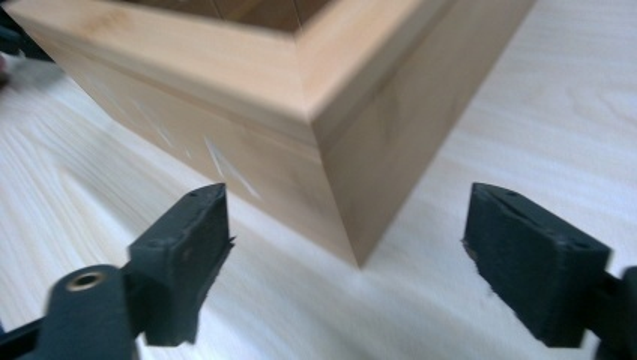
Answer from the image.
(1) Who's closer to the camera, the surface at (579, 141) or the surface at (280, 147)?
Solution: I'd say the surface at (280, 147).
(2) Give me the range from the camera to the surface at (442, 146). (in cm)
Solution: About 16.7 cm from the camera.
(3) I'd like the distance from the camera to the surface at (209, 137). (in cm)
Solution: Depth: 12.8 cm.
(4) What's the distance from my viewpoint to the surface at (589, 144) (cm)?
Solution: Roughly 14.8 cm.
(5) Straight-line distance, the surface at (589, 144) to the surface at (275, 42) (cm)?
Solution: ~15.0 cm
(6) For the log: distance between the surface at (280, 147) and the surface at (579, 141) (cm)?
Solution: Roughly 14.5 cm in a straight line.
